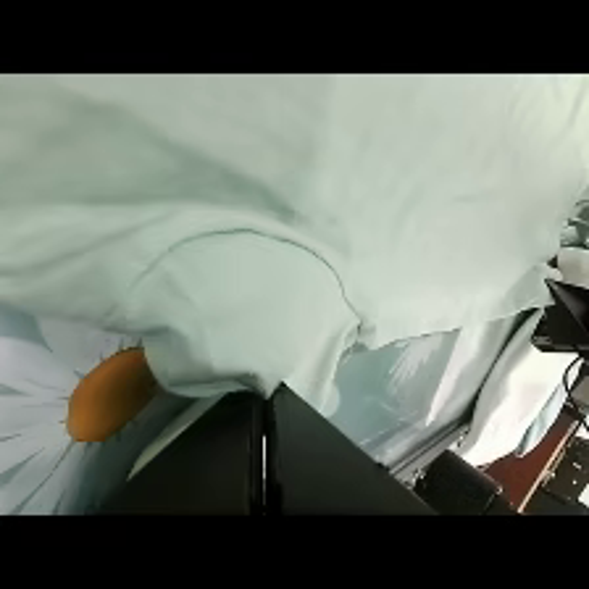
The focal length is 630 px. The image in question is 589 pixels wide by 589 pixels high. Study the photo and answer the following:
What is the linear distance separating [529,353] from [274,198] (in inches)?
24.94

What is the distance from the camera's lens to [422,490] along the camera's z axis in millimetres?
689

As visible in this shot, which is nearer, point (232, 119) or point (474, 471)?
point (232, 119)

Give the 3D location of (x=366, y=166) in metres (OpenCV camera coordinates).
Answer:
(0.040, -0.060, 0.275)

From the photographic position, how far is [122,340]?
0.668 ft

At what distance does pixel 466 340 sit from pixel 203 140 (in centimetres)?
46.0

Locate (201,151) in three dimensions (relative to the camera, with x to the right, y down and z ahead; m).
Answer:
(-0.022, -0.046, 0.190)

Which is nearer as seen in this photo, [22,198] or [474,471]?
[22,198]

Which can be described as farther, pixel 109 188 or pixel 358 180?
pixel 358 180

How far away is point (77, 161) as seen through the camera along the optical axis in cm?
15.9

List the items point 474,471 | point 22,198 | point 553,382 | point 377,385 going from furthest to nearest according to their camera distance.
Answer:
point 553,382, point 474,471, point 377,385, point 22,198

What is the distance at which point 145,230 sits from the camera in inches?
7.12

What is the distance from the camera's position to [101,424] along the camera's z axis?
21.8cm

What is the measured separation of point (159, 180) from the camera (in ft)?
0.599

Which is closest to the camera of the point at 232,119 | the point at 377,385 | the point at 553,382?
the point at 232,119

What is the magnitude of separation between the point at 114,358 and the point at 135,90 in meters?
0.086

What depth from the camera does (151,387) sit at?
23.0 centimetres

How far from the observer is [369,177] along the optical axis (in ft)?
0.924

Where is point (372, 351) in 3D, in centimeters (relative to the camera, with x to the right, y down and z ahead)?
(6.2, 3.0, 40.2)

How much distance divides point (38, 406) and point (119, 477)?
65mm

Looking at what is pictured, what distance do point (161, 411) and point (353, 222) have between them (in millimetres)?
119

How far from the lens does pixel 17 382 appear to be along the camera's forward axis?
17.9 centimetres

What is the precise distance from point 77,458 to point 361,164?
163 mm
